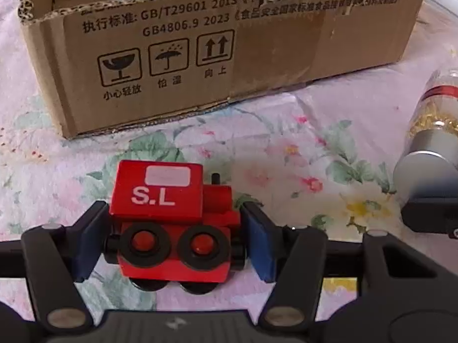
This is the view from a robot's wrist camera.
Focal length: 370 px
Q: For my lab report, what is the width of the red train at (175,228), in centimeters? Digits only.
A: 4.7
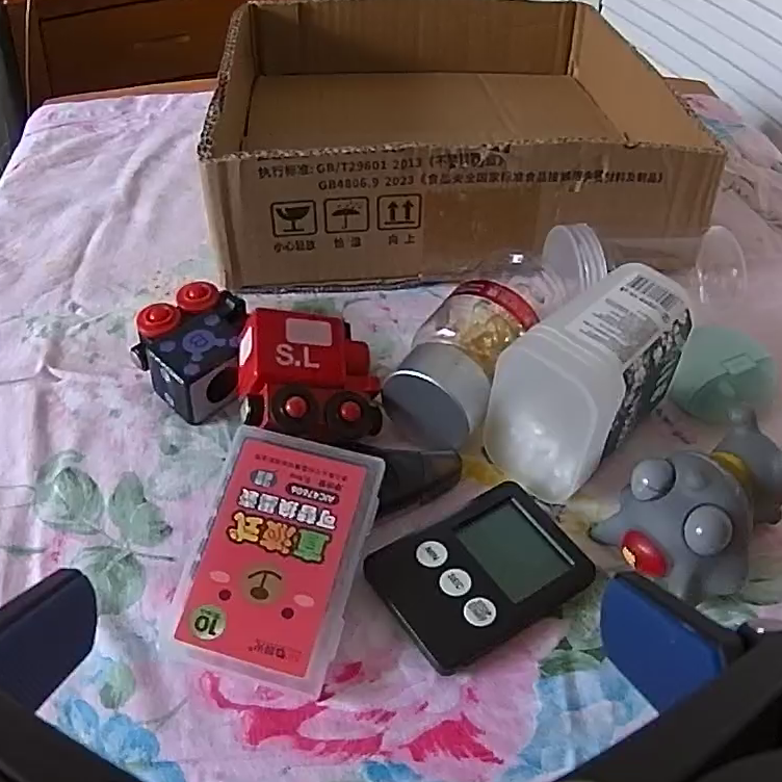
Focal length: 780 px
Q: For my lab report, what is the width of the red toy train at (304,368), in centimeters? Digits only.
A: 5.4
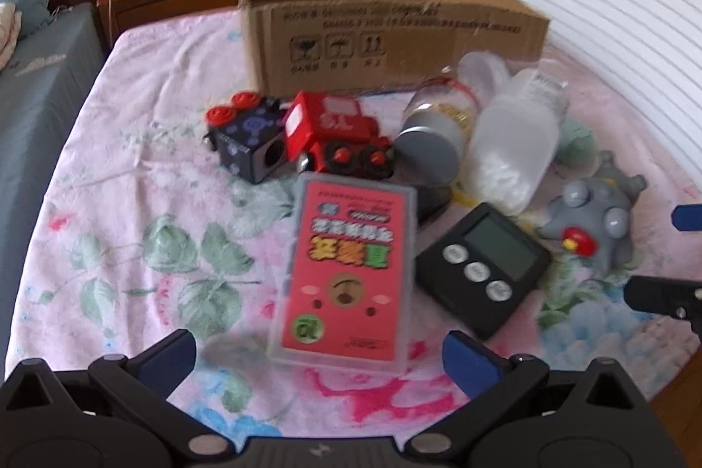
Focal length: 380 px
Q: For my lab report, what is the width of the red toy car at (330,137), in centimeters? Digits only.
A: 5.7
